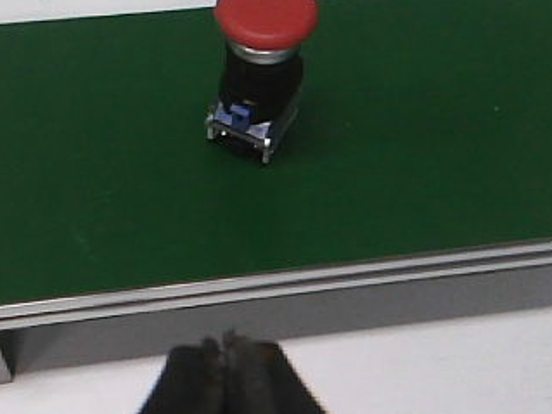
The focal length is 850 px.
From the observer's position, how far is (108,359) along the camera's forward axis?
0.386 m

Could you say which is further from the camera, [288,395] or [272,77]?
[272,77]

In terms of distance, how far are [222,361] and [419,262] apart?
245 mm

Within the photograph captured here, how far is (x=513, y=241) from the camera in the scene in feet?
1.170

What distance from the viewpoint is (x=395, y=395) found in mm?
390

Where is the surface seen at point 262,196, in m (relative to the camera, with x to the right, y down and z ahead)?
(-0.006, -0.004, 0.356)

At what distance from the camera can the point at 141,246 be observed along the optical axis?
1.111 feet

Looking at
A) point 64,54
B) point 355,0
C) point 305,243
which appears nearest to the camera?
point 305,243

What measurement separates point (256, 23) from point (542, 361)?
214mm

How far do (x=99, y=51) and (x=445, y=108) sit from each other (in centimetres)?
16.1

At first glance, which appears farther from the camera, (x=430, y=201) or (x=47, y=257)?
(x=430, y=201)

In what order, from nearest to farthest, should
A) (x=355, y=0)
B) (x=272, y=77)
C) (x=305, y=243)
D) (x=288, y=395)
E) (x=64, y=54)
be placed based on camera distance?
(x=288, y=395) → (x=272, y=77) → (x=305, y=243) → (x=64, y=54) → (x=355, y=0)

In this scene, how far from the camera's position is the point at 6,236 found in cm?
33.5

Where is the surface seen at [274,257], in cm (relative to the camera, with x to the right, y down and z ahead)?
(-0.1, 2.0, 34.2)

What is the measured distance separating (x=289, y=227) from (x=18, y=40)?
158 mm

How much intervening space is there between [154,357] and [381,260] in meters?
0.117

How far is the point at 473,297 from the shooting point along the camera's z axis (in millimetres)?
421

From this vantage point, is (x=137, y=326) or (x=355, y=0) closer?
(x=137, y=326)

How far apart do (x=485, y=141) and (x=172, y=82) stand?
0.467ft

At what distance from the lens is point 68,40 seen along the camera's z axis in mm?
393

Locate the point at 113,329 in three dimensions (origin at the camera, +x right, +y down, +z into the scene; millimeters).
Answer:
(-76, 58, 393)

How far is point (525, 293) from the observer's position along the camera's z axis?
0.425 m

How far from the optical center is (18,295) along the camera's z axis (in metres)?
0.322
